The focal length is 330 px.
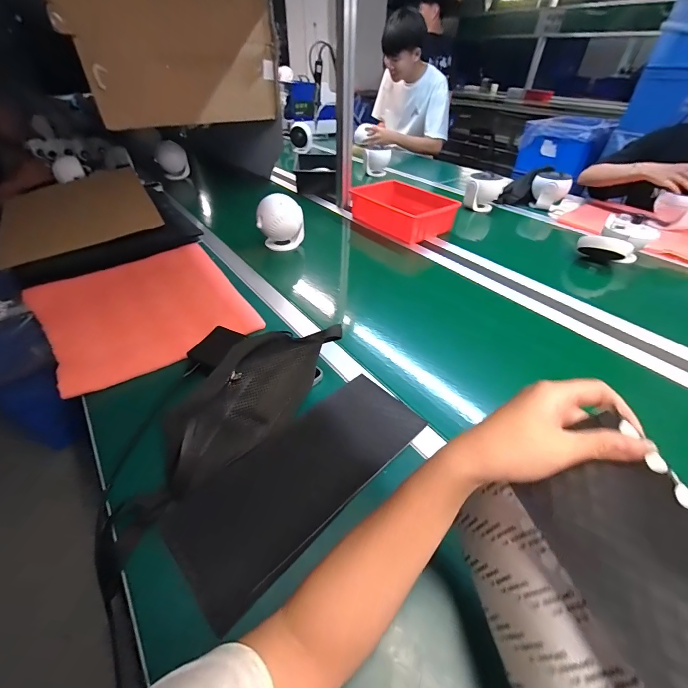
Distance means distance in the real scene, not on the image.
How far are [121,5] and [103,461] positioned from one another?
1100mm

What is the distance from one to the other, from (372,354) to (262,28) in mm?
1137

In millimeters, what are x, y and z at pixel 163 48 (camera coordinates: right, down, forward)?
(-512, -835, 929)

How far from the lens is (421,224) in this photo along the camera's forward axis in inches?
35.18

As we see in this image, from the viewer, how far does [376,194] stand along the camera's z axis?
3.617 ft

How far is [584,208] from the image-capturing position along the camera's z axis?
123.2 cm

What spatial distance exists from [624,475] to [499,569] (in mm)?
113

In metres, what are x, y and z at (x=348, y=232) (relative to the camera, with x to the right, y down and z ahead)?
(0.017, -0.406, 1.200)

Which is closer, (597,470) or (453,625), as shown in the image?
(597,470)

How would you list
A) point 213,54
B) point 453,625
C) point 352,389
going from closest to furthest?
point 453,625
point 352,389
point 213,54

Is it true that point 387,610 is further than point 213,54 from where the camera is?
No

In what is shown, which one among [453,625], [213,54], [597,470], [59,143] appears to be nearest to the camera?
[597,470]

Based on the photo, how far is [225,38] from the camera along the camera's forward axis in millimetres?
1011

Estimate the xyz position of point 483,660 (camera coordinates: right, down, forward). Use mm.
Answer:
(127, 289, 300)

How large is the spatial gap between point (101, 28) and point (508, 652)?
138.1cm

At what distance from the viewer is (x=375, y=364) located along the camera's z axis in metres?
0.57

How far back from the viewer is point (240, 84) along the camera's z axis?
1071mm

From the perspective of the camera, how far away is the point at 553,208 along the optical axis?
1.23 m

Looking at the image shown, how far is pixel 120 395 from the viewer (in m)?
0.51

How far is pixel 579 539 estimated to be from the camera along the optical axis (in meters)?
0.20

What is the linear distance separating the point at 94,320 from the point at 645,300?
1692 millimetres

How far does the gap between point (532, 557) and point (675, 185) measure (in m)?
1.27

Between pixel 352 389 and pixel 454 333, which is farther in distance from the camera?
pixel 454 333
